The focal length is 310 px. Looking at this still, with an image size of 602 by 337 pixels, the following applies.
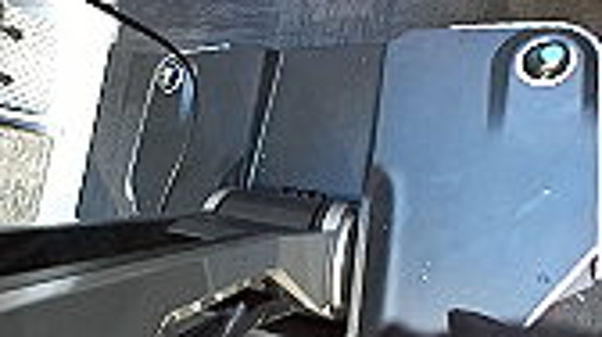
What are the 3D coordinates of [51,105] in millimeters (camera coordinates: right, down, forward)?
(-697, -190, 901)

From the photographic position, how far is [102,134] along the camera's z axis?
1035mm

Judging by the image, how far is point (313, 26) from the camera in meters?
0.77

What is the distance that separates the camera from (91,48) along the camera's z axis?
36.94 inches

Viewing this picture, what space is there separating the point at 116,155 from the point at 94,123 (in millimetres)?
140

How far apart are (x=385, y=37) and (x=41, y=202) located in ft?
3.49

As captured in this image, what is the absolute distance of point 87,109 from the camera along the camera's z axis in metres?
0.97

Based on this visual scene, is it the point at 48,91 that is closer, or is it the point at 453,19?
the point at 453,19

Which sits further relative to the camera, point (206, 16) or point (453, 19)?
point (206, 16)

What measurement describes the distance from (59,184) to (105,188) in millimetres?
127

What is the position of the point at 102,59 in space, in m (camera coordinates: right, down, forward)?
(-0.595, -0.351, 0.973)

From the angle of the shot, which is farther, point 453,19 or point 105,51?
point 105,51

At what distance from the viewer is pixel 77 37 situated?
89.9 cm

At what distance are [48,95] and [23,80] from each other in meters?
0.06

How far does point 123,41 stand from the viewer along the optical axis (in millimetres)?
1019

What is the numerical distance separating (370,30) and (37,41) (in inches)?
34.48

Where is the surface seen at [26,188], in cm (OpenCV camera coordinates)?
(-77.4, 4.9, 90.5)

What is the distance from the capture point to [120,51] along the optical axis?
1013mm

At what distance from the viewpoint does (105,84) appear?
3.287 feet

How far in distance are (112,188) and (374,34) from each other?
0.89 metres

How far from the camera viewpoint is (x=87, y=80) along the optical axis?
95.3 cm
